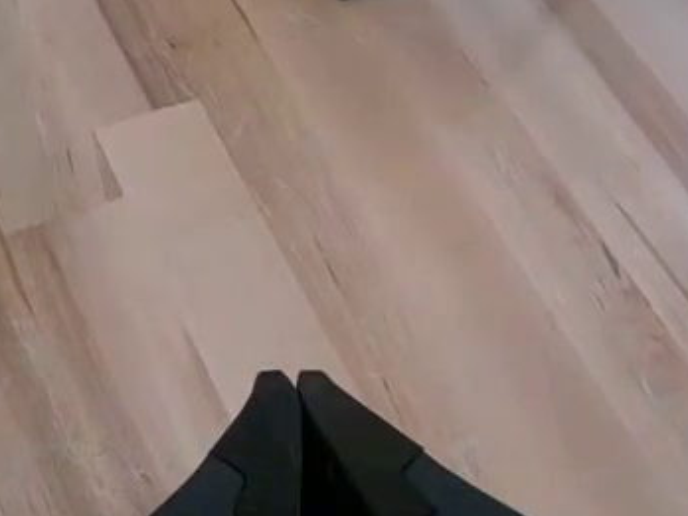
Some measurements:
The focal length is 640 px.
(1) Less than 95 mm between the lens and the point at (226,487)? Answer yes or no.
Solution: Yes.
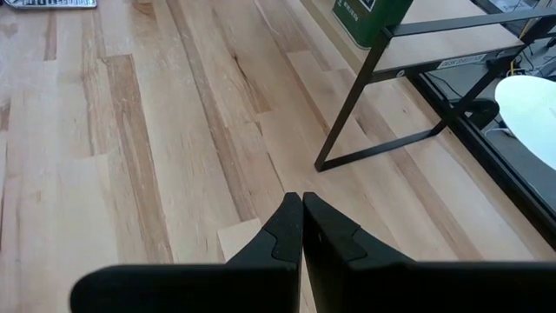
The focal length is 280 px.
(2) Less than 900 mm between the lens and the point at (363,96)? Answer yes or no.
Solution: Yes.
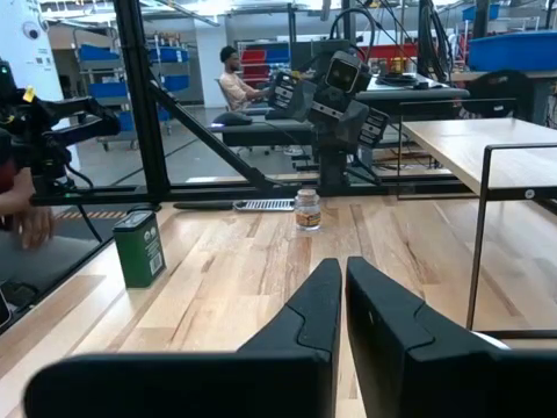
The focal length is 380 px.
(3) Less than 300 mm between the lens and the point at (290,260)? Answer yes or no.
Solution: No.
